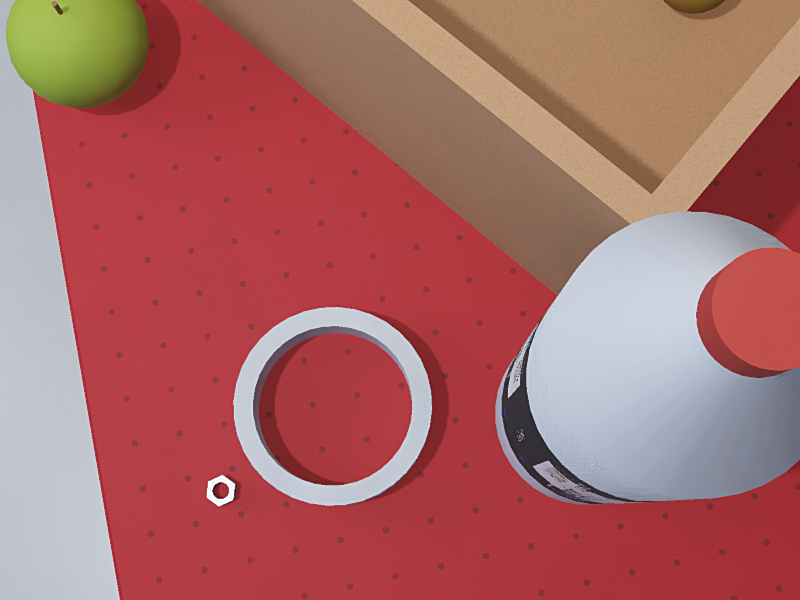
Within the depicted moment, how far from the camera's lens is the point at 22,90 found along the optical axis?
4.267ft

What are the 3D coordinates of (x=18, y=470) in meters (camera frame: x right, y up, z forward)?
(-0.389, -0.174, 1.229)

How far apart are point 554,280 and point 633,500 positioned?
169 millimetres

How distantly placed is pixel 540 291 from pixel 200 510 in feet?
0.66

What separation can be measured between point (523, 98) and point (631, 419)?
0.15m

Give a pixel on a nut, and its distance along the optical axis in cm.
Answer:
[212, 487], 58.3 cm

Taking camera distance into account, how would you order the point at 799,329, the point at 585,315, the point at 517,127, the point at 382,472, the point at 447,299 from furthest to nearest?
the point at 447,299 → the point at 382,472 → the point at 517,127 → the point at 585,315 → the point at 799,329

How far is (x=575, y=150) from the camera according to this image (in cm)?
44.2

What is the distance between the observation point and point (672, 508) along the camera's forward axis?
1.925 ft

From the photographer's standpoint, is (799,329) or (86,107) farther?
(86,107)

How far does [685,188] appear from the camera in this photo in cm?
44.0

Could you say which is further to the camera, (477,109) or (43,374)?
(43,374)

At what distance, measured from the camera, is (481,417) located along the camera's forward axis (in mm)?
595

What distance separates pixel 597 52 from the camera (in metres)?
0.62

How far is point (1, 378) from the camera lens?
1.25m

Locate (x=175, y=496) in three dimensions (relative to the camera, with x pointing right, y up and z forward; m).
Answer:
(-0.110, -0.096, 0.589)

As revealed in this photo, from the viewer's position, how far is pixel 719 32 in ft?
2.06

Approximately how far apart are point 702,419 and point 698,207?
306 mm
